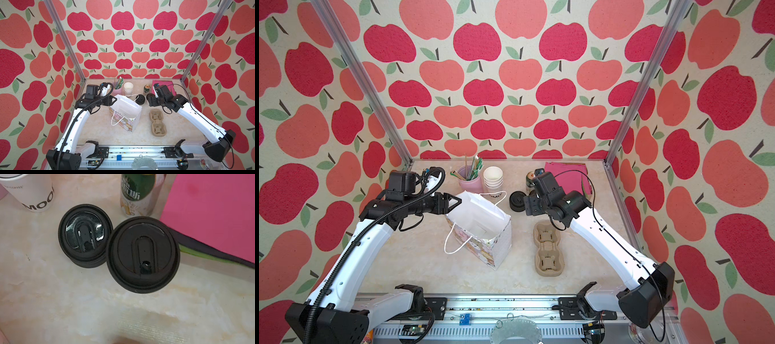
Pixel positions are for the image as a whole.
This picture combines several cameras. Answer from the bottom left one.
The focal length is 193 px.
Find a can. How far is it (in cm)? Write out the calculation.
Pixel: (142, 181)
Edges: (121, 176), (165, 179)
Apparent size = √((165 − 121)² + (179 − 176)²) = 44 px
Actual size ≈ 6.1 cm
Distance from the camera = focal length × actual size / apparent size = 193 × 6.1 / 44 = 26.8 cm
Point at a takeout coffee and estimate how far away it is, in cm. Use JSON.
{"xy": [144, 254], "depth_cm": 21.8}
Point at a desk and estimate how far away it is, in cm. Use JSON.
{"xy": [67, 309], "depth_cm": 32.8}
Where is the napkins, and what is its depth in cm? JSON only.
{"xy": [246, 189], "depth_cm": 31.0}
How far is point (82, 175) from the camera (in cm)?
38.7
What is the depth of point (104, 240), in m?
0.295
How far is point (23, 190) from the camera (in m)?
0.291
